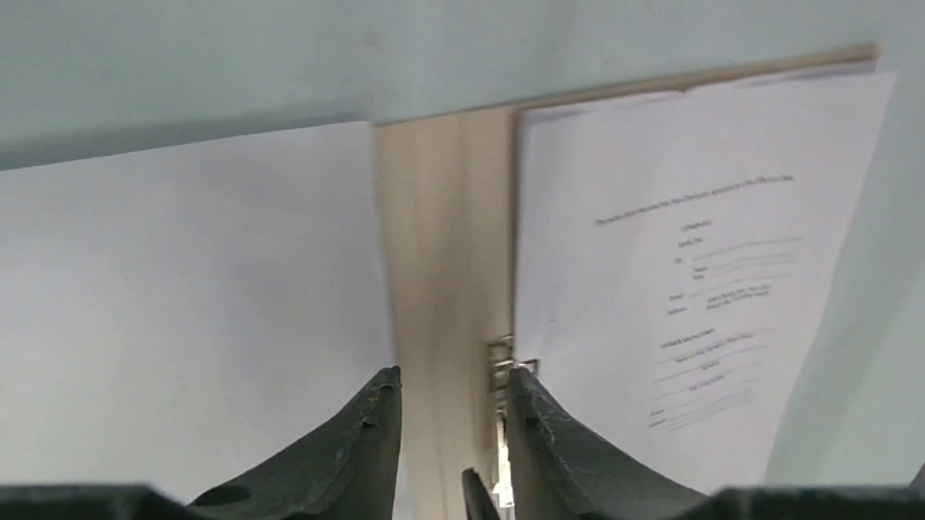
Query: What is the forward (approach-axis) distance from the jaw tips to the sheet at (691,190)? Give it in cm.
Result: I'd say 14.1 centimetres.
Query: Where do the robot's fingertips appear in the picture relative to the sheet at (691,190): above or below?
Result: In the picture, the robot's fingertips are below the sheet at (691,190).
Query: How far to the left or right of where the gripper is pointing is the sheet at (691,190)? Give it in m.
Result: Something like 0.111 metres to the right.
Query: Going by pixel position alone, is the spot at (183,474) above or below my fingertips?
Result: The spot at (183,474) appears below the fingertips in the shot.
